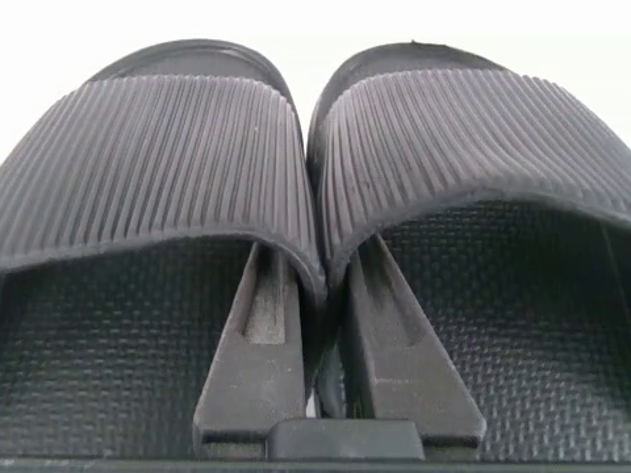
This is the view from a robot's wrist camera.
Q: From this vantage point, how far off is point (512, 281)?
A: 0.120 m
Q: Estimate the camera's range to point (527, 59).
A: 0.280 m
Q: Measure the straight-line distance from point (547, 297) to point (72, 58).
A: 0.329 m
